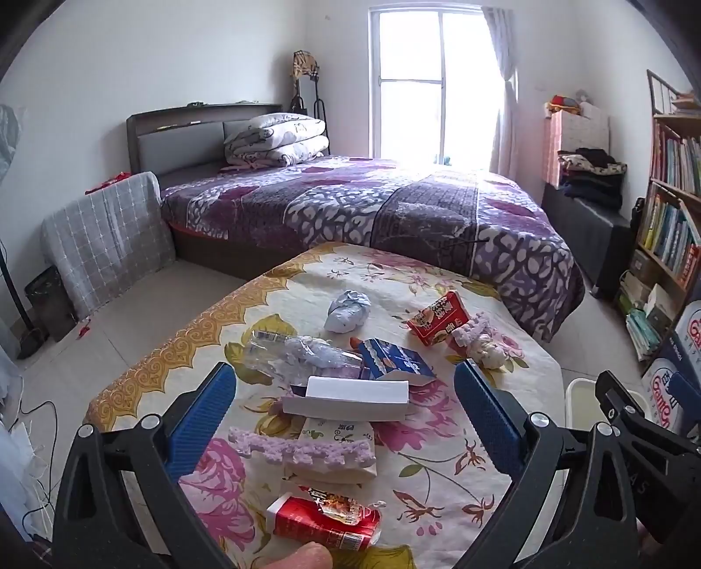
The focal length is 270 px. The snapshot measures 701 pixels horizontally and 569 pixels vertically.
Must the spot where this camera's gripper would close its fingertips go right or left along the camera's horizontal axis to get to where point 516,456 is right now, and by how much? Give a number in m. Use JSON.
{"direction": "right", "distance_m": 0.052}

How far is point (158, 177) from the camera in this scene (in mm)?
1284

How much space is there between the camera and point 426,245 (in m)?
0.62

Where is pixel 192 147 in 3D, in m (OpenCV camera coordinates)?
(-1.040, -0.966, 1.433)

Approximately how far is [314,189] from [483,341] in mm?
729

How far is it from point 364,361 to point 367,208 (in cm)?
50.3

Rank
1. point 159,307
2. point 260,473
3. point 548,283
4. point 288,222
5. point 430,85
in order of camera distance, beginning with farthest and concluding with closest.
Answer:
point 430,85, point 159,307, point 288,222, point 548,283, point 260,473

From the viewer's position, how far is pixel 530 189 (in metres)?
1.94

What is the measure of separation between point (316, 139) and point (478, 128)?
1512 mm

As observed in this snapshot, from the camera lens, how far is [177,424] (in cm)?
6.6

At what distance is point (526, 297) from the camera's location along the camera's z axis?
526 mm

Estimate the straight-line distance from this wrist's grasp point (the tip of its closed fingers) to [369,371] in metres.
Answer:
0.18

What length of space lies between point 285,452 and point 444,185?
1062mm

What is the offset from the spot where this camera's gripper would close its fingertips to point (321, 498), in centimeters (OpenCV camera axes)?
(-2.0, 14.3, 4.8)

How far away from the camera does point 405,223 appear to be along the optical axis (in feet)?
2.11

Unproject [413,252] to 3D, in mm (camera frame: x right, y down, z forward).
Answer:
(167, -90, 640)

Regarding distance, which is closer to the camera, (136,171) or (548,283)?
(548,283)

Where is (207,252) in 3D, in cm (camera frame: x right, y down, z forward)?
(-61.9, -16.7, 110.0)

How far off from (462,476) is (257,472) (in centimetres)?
21.6

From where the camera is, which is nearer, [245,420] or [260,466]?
[260,466]

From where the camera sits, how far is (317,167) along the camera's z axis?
1.49m

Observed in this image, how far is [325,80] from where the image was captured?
7.379 ft

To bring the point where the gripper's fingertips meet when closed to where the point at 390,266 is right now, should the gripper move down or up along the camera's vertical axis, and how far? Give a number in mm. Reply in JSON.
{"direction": "up", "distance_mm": 85}

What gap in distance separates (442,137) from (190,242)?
7.698 ft

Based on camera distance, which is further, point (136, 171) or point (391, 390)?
point (136, 171)

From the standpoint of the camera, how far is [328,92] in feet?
7.61

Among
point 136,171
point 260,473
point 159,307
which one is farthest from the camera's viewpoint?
point 136,171
